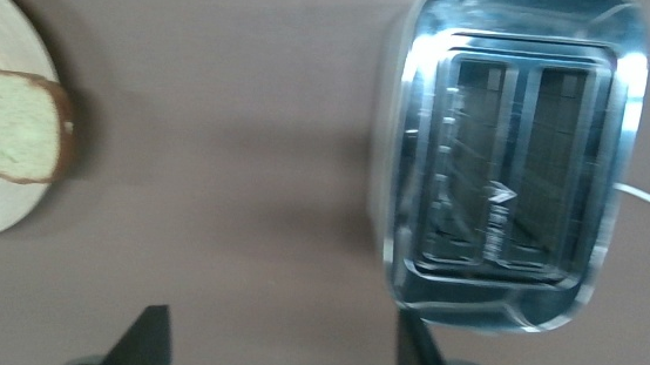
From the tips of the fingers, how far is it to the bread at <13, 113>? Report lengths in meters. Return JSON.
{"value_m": 0.424}

